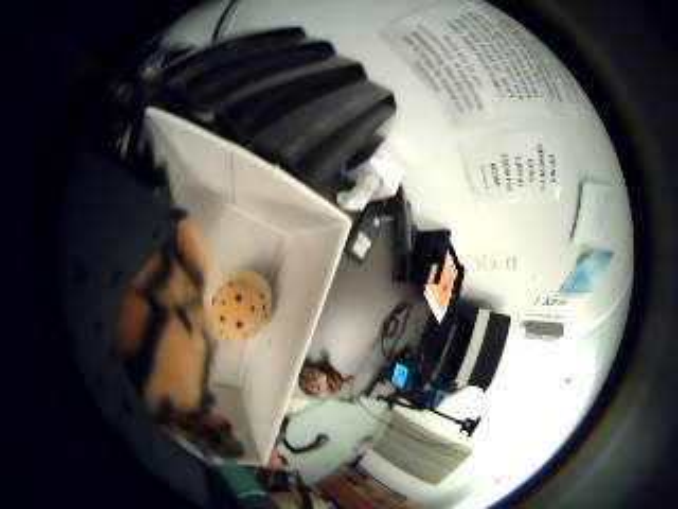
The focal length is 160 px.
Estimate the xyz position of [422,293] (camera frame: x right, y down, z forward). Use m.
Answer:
(0.364, 0.225, 0.677)

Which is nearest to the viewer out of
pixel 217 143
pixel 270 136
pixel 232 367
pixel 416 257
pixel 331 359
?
pixel 217 143

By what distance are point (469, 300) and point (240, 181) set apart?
140.9 cm

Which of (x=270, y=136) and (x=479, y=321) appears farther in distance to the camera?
(x=479, y=321)

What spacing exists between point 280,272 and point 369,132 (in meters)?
0.273

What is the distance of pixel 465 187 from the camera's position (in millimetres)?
375

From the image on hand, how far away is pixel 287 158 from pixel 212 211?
19.4 cm

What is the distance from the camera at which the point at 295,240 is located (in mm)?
272

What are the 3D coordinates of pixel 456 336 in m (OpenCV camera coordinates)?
(0.795, 0.644, 0.878)

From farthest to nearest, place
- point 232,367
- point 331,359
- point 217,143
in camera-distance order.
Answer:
point 331,359, point 232,367, point 217,143

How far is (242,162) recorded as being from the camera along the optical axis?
0.119m

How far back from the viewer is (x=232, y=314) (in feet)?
0.497

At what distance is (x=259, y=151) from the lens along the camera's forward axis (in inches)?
5.26

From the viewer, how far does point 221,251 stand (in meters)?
0.234

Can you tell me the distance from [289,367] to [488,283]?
1.017 m

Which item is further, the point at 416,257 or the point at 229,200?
the point at 416,257

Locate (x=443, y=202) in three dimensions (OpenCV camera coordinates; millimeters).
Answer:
(331, -142, 468)

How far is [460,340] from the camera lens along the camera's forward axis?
849 millimetres

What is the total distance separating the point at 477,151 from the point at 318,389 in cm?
66.9

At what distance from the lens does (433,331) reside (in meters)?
0.954

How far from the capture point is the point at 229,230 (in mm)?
243

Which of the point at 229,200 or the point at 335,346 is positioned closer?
the point at 229,200

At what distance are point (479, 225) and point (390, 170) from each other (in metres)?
0.383
